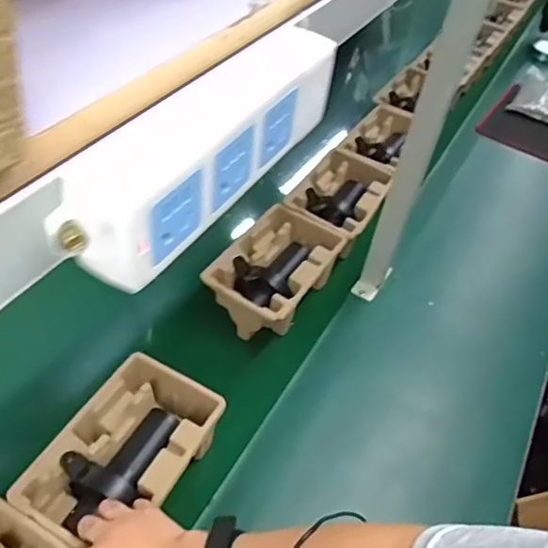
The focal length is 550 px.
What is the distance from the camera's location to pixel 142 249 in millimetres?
214

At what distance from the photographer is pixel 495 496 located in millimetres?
721

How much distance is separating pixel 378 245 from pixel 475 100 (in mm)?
693

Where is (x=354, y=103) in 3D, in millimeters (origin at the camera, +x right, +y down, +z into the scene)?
(362, -768, 2458)

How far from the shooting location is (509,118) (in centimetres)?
141.2

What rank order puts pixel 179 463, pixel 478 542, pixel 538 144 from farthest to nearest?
1. pixel 538 144
2. pixel 179 463
3. pixel 478 542

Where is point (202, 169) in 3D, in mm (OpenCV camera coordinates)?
(-29, -43, 226)

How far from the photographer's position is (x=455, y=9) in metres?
0.629

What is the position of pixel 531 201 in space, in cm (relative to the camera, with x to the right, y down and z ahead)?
(56.9, -15.9, 121.0)

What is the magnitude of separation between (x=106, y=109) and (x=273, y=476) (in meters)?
0.620

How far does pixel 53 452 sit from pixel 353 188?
0.660 meters

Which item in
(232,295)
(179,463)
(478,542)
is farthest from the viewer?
(232,295)

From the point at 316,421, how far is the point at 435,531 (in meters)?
0.420

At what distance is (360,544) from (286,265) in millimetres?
508

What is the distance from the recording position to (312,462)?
0.744 m

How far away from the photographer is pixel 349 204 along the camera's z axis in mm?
978

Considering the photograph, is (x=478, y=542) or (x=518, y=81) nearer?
(x=478, y=542)

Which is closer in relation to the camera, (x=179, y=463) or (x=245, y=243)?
(x=179, y=463)

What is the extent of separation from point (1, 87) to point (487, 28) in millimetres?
1599

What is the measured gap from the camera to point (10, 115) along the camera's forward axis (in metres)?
0.161

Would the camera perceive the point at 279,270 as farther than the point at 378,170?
No

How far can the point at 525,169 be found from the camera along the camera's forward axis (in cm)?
126.4

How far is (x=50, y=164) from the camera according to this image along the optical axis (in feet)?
0.649
